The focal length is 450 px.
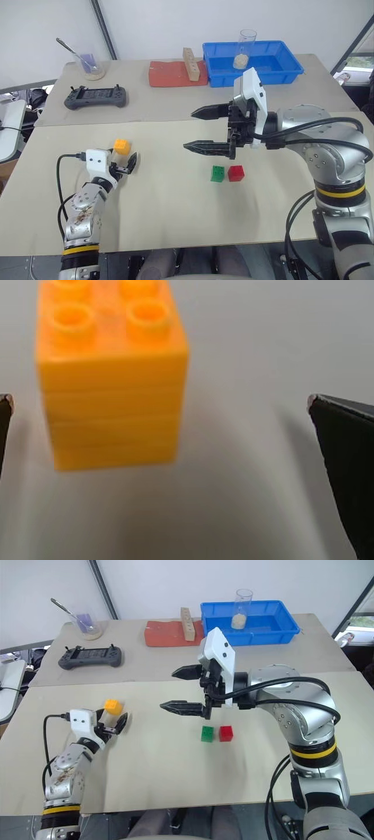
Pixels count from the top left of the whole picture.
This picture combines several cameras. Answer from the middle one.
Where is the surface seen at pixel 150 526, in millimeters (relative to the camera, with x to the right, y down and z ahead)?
(-9, 25, 105)

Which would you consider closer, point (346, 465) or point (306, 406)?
point (346, 465)

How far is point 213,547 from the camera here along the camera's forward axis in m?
0.104

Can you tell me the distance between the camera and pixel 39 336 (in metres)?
0.093

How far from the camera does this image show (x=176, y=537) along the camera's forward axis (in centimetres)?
10.4

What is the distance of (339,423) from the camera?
9.7cm

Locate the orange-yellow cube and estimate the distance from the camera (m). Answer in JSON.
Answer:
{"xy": [109, 365], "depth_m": 0.091}

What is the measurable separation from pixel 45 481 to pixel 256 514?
0.052 m

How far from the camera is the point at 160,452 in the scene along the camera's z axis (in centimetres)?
11.6

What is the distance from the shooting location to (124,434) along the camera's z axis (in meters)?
0.108

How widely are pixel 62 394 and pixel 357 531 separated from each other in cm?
6.7

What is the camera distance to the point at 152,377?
0.095 meters

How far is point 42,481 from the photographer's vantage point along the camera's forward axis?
4.29 inches

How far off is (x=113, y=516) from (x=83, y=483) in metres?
0.012

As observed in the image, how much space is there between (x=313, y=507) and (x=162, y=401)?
0.146 feet

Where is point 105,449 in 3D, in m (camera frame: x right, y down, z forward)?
(-0.020, 0.007, 0.110)

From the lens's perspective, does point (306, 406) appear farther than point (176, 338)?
Yes
